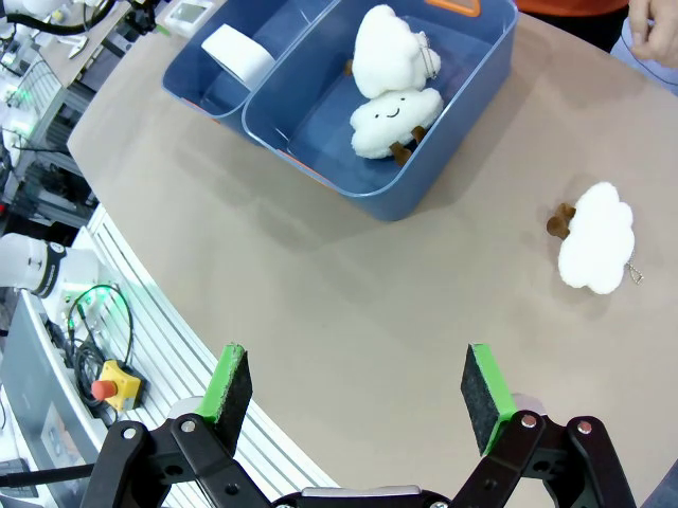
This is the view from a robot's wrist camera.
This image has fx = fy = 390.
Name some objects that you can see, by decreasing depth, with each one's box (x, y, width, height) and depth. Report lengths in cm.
1. blue plastic bin: [162, 0, 167, 135]; 51.1 cm
2. blue plastic bin: [243, 0, 274, 220]; 45.0 cm
3. white cloud plush toy: [350, 88, 94, 71]; 36.4 cm
4. white cloud plush toy: [352, 5, 89, 93]; 36.1 cm
5. white cloud plush toy: [558, 182, 77, 112]; 28.7 cm

